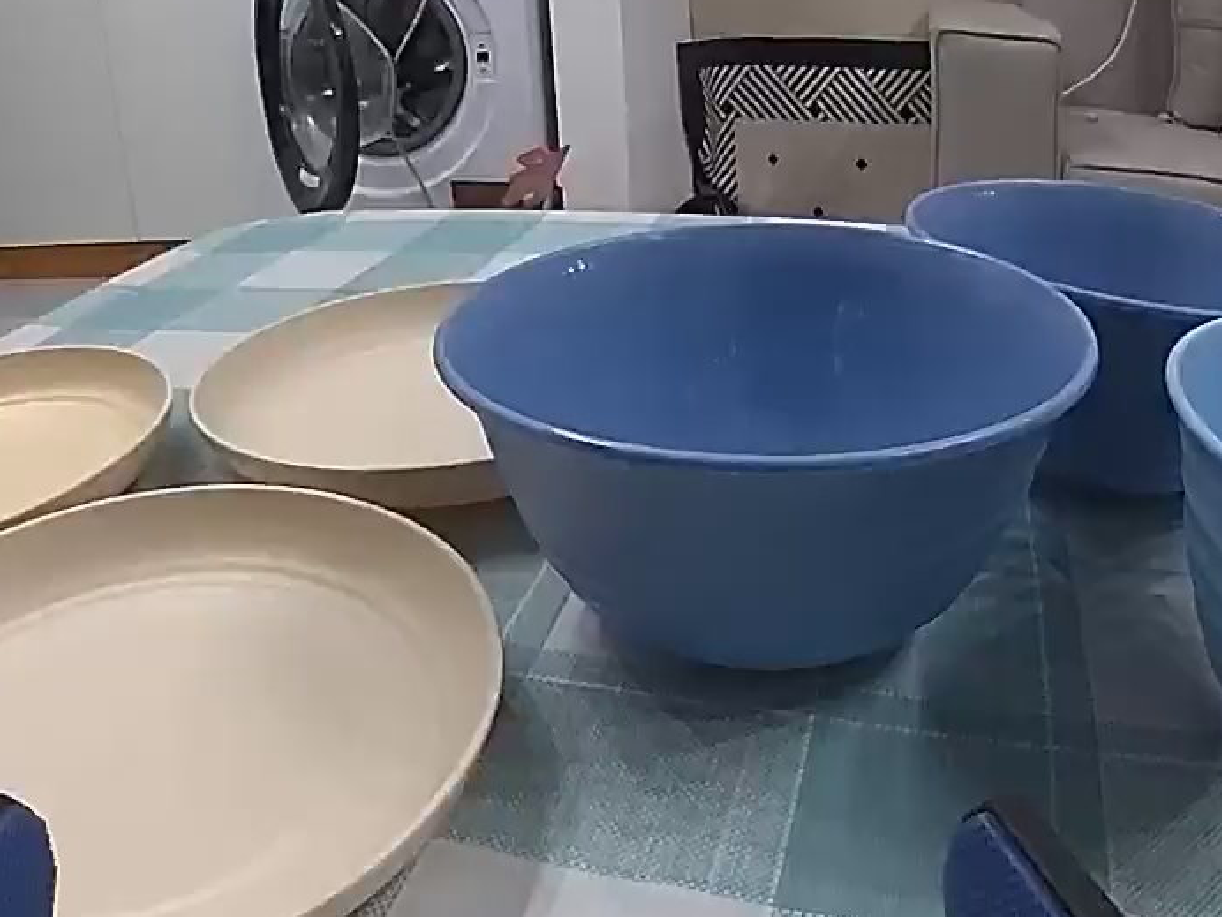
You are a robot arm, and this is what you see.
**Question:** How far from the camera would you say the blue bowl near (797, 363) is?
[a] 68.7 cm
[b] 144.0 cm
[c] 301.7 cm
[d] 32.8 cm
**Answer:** [d]

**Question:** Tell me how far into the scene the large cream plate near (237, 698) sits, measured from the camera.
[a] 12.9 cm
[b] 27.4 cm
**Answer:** [b]

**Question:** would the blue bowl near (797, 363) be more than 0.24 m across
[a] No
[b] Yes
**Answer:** [a]

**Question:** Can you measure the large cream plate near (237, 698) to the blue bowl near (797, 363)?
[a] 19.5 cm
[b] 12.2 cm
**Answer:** [a]

